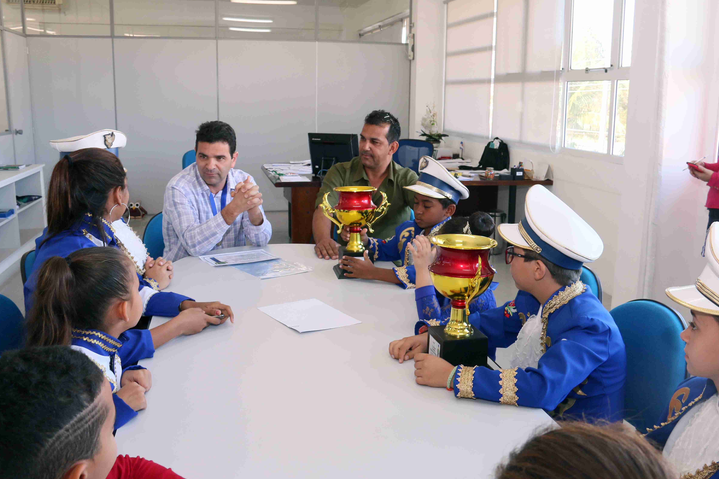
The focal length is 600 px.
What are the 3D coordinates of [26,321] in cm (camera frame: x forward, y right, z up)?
(138, -75, -18)

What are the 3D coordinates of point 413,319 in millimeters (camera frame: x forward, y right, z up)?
(1894, 171, -253)

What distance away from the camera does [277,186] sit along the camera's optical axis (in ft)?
15.9

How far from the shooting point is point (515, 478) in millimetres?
598

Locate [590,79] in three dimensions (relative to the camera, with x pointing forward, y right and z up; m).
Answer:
(4.60, 1.79, 1.24)

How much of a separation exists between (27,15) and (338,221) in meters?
6.28

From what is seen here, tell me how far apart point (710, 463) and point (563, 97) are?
4317 millimetres

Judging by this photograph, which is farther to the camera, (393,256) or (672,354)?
(393,256)

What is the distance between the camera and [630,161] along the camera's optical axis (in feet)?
11.9

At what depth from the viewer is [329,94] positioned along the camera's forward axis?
7.61 meters

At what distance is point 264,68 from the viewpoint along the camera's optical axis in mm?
7403

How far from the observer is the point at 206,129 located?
2912 mm

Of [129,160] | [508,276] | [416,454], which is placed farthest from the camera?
[129,160]

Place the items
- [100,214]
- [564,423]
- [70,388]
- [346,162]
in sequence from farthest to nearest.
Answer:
[346,162]
[100,214]
[70,388]
[564,423]

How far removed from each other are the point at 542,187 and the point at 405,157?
161 inches

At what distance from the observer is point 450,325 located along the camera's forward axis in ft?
4.99

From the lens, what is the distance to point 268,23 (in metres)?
7.38

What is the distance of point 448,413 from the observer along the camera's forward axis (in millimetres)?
1307

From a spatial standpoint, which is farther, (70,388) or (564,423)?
(70,388)

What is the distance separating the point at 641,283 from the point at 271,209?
5149 millimetres

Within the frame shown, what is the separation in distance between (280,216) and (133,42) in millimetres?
2646

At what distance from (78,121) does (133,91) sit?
2.41 feet

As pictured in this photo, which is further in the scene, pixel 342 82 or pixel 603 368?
pixel 342 82
